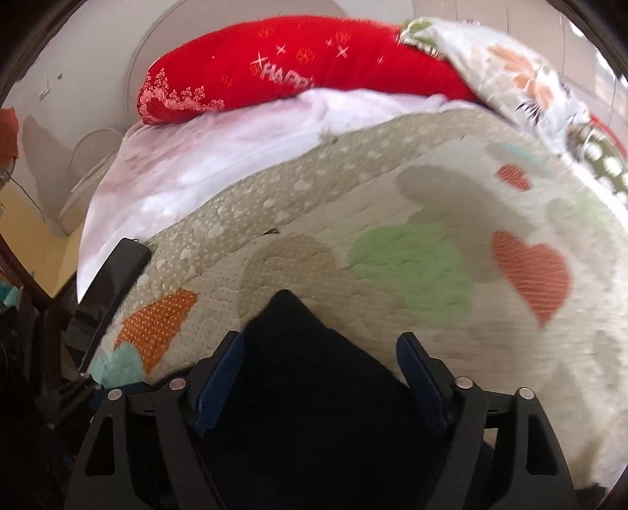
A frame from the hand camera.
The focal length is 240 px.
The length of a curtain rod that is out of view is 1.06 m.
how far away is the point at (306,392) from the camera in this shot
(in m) About 0.123 m.
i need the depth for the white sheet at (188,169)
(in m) About 0.328 m.
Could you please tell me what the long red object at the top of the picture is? A red pillow
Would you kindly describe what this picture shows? A gripper's view of a bed with a heart-patterned quilt, a pale sheet and pillows, with a dark phone-like object near the left edge.
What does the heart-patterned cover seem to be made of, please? Quilted fabric
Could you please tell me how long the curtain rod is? The curtain rod is 1.06 m long.
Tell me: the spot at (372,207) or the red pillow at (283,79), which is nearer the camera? The spot at (372,207).
